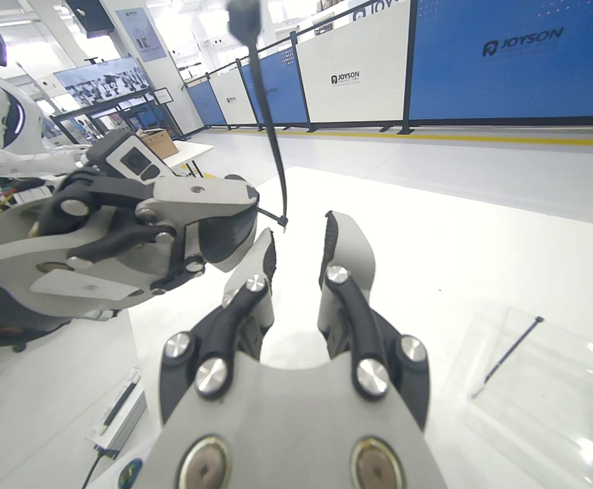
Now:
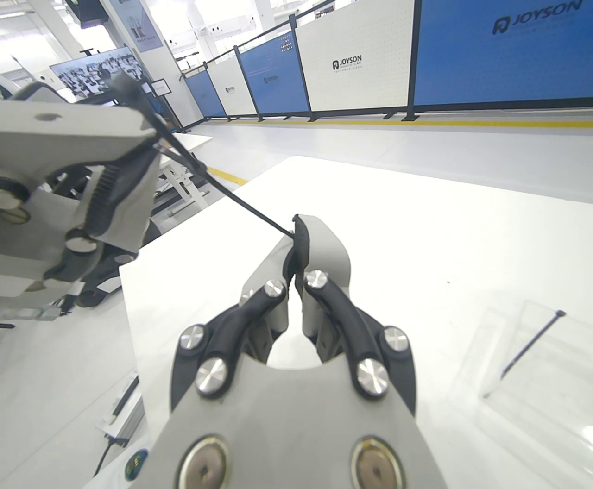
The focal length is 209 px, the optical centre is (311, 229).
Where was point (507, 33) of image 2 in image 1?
[495, 55]
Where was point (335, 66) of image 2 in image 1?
[334, 81]
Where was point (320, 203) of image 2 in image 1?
[319, 213]
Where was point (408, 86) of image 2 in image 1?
[404, 101]
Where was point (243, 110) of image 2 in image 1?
[243, 119]
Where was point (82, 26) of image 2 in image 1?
[88, 35]
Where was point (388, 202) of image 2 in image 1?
[385, 213]
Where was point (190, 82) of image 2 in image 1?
[192, 91]
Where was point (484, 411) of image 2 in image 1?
[473, 410]
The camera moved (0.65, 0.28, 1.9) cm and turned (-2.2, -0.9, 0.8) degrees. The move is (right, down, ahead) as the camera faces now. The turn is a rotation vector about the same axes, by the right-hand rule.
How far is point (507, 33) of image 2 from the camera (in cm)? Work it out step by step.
Match in image 1: (495, 55)
Lens distortion: small
With the camera's turn undone = (495, 55) rotated by (2.2, 0.9, -0.8) degrees = (505, 36)
Disparity in y = 36 - 33 = 3 px, too small to triangulate
Depth ≈ 132.7 cm
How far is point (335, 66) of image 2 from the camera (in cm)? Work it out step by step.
Match in image 1: (334, 81)
Lens distortion: small
With the camera's turn undone = (334, 81) rotated by (2.2, 0.9, -0.8) degrees = (336, 68)
Disparity in y = 68 - 66 = 2 px, too small to triangulate
Depth ≈ 216.7 cm
